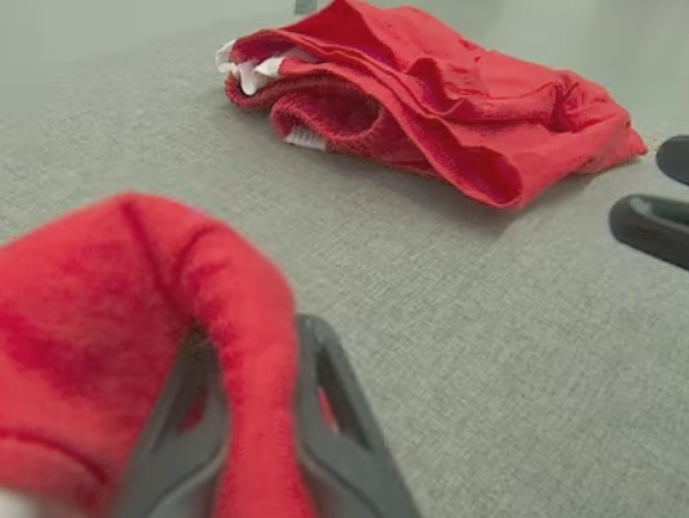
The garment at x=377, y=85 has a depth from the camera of 0.303m.
